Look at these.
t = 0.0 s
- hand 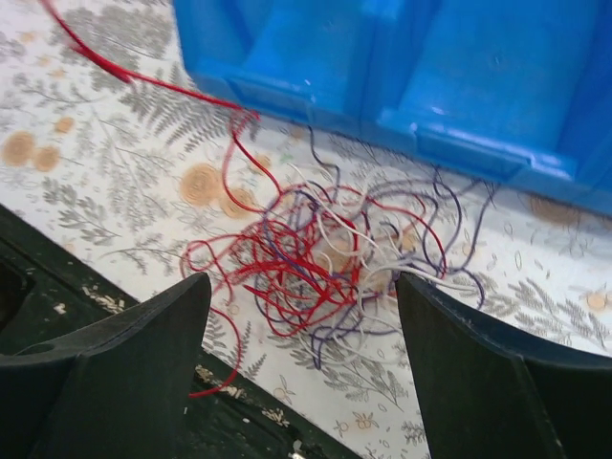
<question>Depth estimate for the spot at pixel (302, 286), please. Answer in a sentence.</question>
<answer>Looking through the camera, the spot at pixel (302, 286) is about 29.7 centimetres away.</answer>
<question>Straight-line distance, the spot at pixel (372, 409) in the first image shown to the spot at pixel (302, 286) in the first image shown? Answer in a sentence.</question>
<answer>The spot at pixel (372, 409) in the first image shown and the spot at pixel (302, 286) in the first image shown sit about 10.2 centimetres from each other.</answer>
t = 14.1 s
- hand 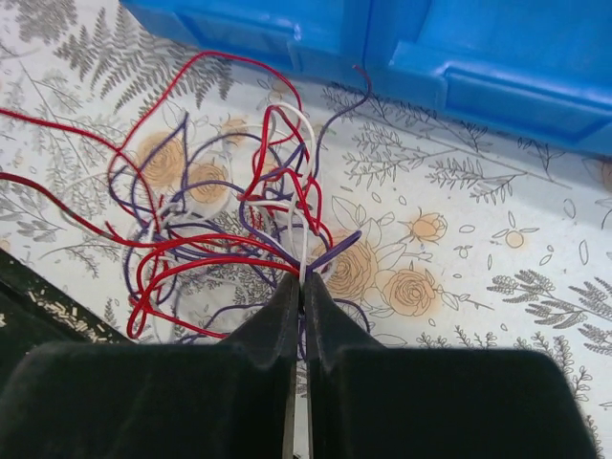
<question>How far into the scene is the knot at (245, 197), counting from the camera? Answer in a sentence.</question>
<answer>From the viewpoint of this photo, the knot at (245, 197) is 23.0 centimetres away.</answer>
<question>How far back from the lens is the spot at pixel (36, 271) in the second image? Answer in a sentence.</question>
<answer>From where the picture was taken, the spot at pixel (36, 271) in the second image is about 27.1 centimetres away.</answer>
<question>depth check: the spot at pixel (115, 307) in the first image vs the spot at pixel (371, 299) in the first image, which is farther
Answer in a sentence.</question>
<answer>Of the two, the spot at pixel (115, 307) in the first image and the spot at pixel (371, 299) in the first image, the farther is the spot at pixel (115, 307) in the first image.</answer>
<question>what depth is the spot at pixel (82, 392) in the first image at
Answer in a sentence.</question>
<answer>The spot at pixel (82, 392) in the first image is at a depth of 6.6 centimetres.</answer>
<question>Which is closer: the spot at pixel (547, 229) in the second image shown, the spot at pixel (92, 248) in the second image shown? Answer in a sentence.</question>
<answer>In the comparison between the spot at pixel (547, 229) in the second image shown and the spot at pixel (92, 248) in the second image shown, the closer to the camera is the spot at pixel (547, 229) in the second image shown.</answer>
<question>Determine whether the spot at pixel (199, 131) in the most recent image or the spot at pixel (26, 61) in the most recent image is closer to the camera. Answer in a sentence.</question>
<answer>Between the spot at pixel (199, 131) in the most recent image and the spot at pixel (26, 61) in the most recent image, the one that comes first in depth is the spot at pixel (199, 131) in the most recent image.</answer>
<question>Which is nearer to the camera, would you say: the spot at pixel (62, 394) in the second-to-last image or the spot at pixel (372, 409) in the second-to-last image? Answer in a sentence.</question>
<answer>Of the spot at pixel (62, 394) in the second-to-last image and the spot at pixel (372, 409) in the second-to-last image, the camera is closer to the spot at pixel (62, 394) in the second-to-last image.</answer>
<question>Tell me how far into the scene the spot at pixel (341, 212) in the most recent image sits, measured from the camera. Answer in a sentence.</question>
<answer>From the look of it, the spot at pixel (341, 212) in the most recent image is 22.9 centimetres from the camera.</answer>
